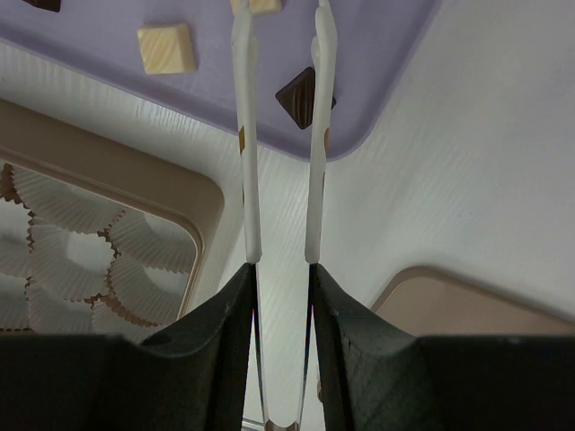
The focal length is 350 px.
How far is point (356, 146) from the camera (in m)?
0.216
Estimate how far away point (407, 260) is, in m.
0.272
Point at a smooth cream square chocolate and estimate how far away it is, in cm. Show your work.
Location: (166, 49)
Edges: (141, 53), (192, 45)
Span in pixels = √((192 − 141)² + (53 − 45)²) = 52 px
True span ≈ 2.8 cm
Distance from the camera = focal length × true span ÷ span in pixels = 350 × 2.8 ÷ 52 = 18.8 cm
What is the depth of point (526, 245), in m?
0.258
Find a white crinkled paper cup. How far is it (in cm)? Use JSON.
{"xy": [73, 208], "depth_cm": 24.7}
